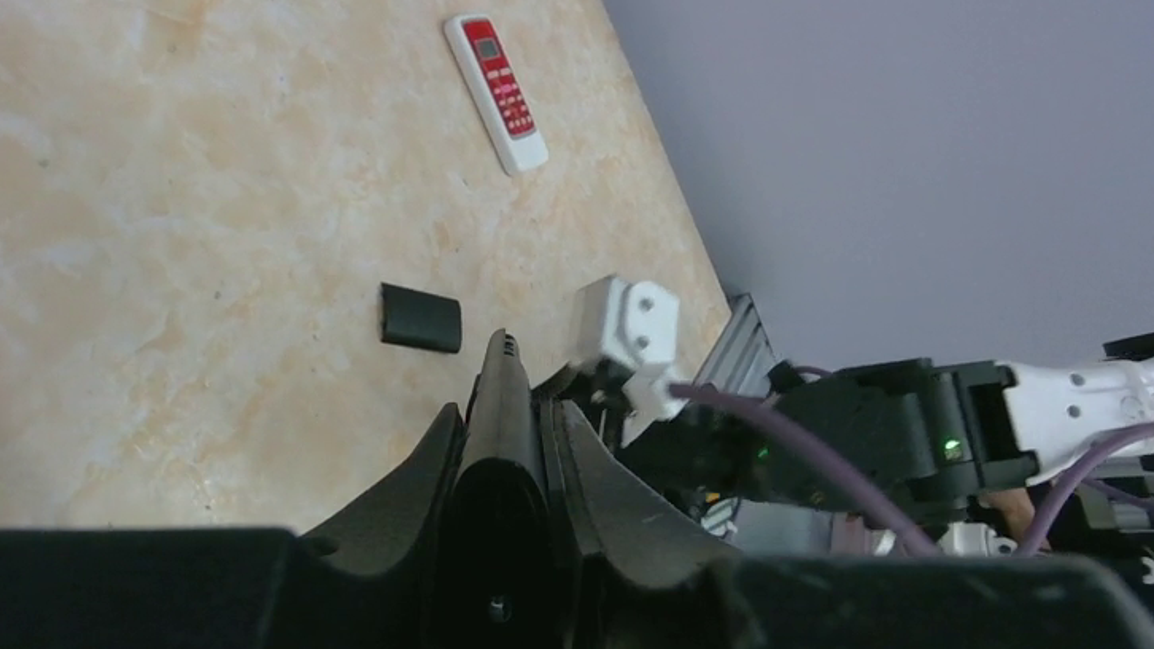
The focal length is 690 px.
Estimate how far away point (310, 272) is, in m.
0.405
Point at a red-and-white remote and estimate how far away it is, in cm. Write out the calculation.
Pixel: (471, 34)
Opposite edges: (463, 15), (530, 167)
Span in pixels = √((530 - 463)² + (167 - 15)²) = 166 px
True span ≈ 13.2 cm
Distance from the camera = focal length × true span / span in pixels = 690 × 13.2 / 166 = 54.9 cm
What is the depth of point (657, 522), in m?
0.084
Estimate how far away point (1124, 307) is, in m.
0.722
